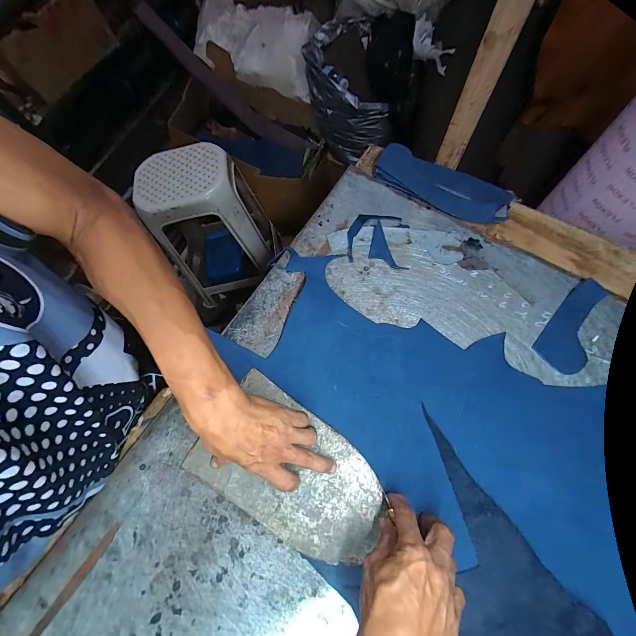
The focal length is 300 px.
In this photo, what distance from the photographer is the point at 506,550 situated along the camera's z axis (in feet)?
1.104

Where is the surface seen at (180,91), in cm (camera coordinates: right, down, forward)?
(-56.8, -93.6, 122.4)

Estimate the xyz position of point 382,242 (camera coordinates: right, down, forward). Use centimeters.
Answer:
(10.5, -12.3, 48.3)

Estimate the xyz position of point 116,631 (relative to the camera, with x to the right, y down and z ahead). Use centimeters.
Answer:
(-22.1, 34.4, 32.5)

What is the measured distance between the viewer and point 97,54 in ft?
3.625

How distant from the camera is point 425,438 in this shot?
383 millimetres

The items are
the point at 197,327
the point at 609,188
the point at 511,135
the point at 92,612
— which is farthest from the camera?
the point at 511,135

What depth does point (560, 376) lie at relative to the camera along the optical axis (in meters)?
0.402

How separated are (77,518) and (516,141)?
59.46 inches

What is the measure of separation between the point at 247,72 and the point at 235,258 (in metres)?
0.866

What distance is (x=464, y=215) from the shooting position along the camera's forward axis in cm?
48.5

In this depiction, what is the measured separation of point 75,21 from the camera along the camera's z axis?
101.5 centimetres

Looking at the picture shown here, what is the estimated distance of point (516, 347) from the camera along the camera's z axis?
0.418 metres

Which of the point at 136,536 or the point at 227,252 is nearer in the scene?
the point at 136,536

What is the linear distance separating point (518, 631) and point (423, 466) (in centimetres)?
17.7

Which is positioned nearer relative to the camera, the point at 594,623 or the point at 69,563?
the point at 594,623

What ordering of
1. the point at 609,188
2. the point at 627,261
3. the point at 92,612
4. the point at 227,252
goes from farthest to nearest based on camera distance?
the point at 227,252 > the point at 609,188 > the point at 627,261 > the point at 92,612

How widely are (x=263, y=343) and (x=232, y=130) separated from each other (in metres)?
1.430

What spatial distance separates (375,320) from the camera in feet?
1.446

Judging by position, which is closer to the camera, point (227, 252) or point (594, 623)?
point (594, 623)

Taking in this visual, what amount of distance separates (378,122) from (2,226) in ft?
4.053

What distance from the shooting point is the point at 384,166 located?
50.7cm

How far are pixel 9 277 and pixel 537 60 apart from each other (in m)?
1.200
